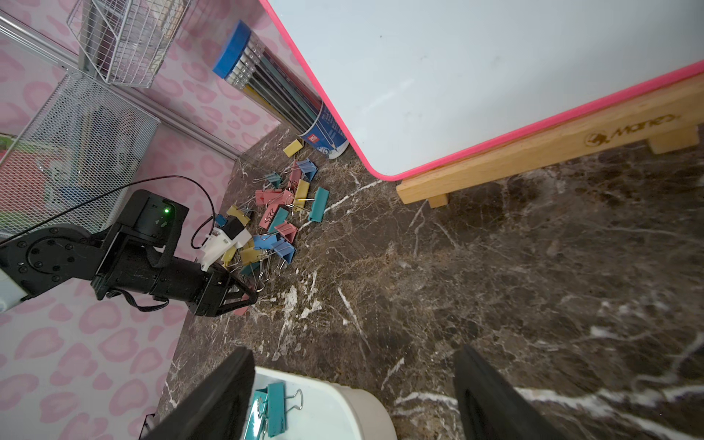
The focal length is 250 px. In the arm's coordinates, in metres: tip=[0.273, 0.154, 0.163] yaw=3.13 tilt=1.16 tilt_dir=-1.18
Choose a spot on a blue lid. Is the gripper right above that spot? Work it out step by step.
Blue lid: at (233, 49)
Where the gripper would land: (480, 372)
Offset right in the image ~ -0.128 m
Offset up in the image ~ 0.299 m
Image right, in the arm's axes = (cos(yaw), sin(yaw)) = (cos(3.13), sin(3.13)) = (-1.000, 0.012)
Image up, in the arm's axes = (-sin(yaw), cos(yaw)) = (-0.012, -1.000)
Move = offset right * image right + offset up * image up = -0.128 * (-1.000, 0.012) + 0.299 * (-0.012, -1.000) = (0.124, -0.301) m
Goal = tip + move = (0.273, 0.154) + (0.124, -0.301) = (0.397, -0.147) m
Distance to move = sqrt(0.124**2 + (-0.301)**2) = 0.326 m
Lined up (within 0.02 m)? 0.326 >= 0.02, so no
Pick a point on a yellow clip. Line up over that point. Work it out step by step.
Yellow clip: at (301, 193)
Where the gripper would land: (480, 372)
Offset right in the image ~ -0.231 m
Offset up in the image ~ 0.263 m
Image right, in the arm's axes = (cos(yaw), sin(yaw)) = (cos(3.13), sin(3.13)) = (-1.000, 0.012)
Image up, in the arm's axes = (-sin(yaw), cos(yaw)) = (-0.012, -1.000)
Move = offset right * image right + offset up * image up = -0.231 * (-1.000, 0.012) + 0.263 * (-0.012, -1.000) = (0.228, -0.266) m
Goal = tip + move = (0.273, 0.154) + (0.228, -0.266) = (0.501, -0.112) m
Distance to move = sqrt(0.228**2 + (-0.266)**2) = 0.350 m
Lined up before moving (within 0.02 m)? 0.350 >= 0.02, so no
